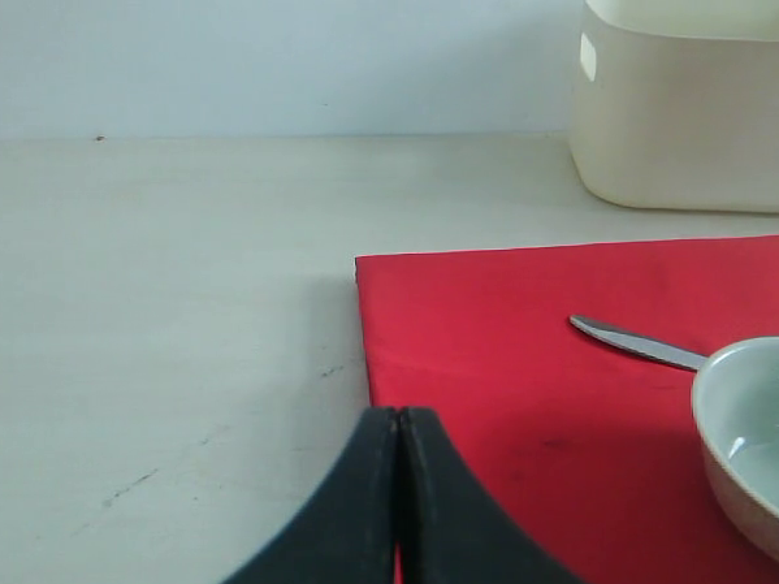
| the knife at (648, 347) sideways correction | 5.5 inches to the right |
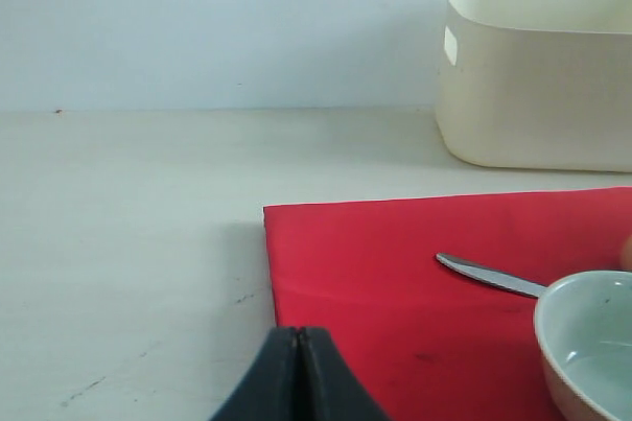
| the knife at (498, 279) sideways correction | 5.5 inches to the right |
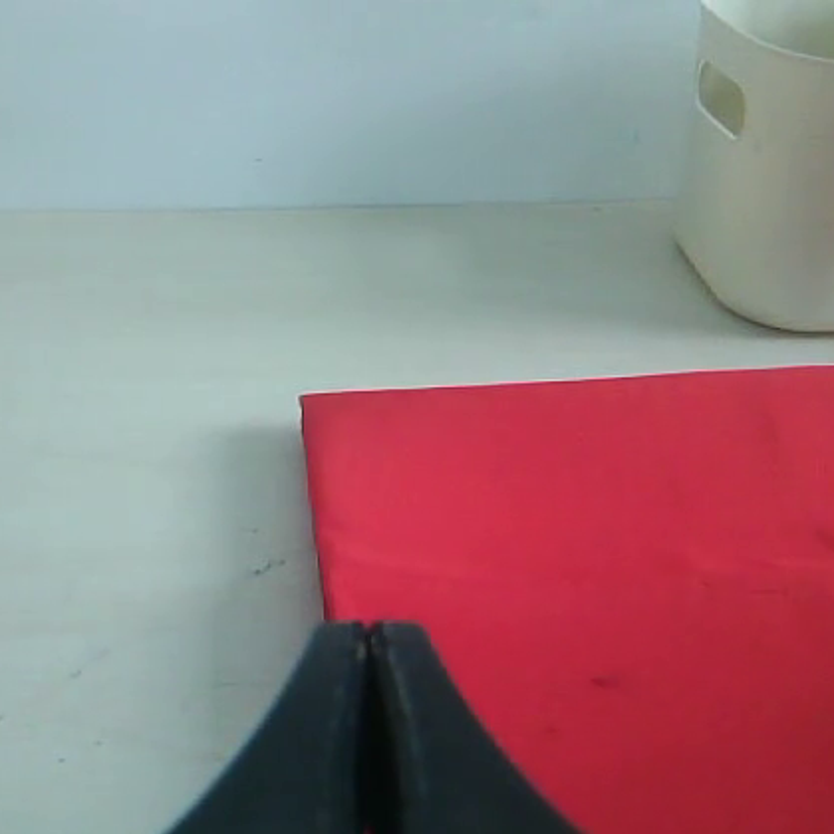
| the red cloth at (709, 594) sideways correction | 4.7 inches to the right |
